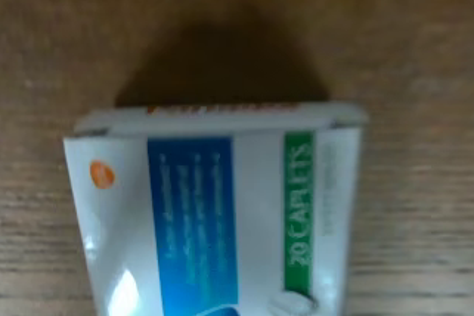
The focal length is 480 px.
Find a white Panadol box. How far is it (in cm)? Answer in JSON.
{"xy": [214, 183], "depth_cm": 8.2}
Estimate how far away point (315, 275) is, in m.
0.091
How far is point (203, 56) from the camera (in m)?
0.102
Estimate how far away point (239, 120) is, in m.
0.081
